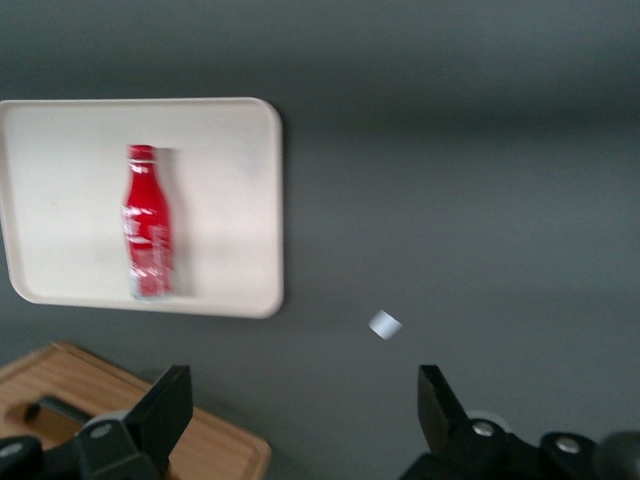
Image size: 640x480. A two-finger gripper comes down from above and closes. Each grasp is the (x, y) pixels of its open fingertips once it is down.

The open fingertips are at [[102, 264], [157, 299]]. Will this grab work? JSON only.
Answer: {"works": false, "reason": "slips"}

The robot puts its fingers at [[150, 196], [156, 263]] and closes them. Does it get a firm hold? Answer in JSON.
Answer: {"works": false, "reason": "too_narrow"}

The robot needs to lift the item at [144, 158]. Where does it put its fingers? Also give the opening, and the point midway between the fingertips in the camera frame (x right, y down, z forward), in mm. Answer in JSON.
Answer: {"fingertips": [[124, 242], [185, 236]], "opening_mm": 83, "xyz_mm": [-214, -1, 485]}

